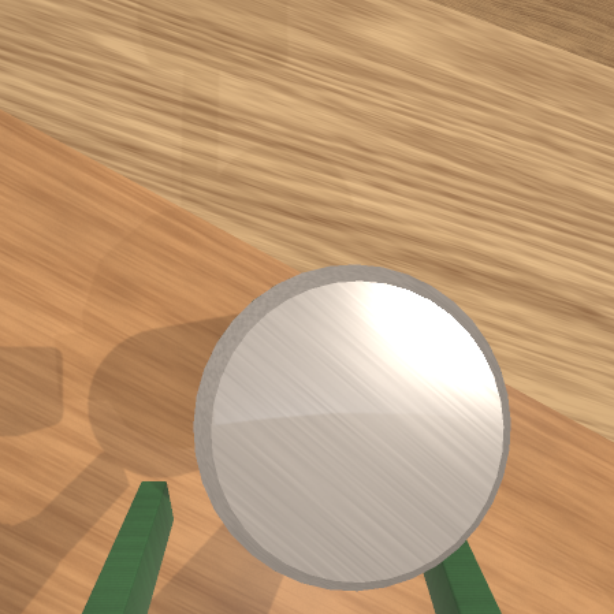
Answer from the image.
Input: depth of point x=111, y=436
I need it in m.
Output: 0.190 meters
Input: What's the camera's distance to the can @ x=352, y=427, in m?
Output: 0.080 meters
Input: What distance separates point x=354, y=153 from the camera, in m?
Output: 0.211 meters
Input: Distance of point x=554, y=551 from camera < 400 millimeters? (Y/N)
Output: Y
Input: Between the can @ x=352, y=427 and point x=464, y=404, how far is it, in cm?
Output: 2.3 centimeters
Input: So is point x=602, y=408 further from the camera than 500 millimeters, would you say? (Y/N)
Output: N
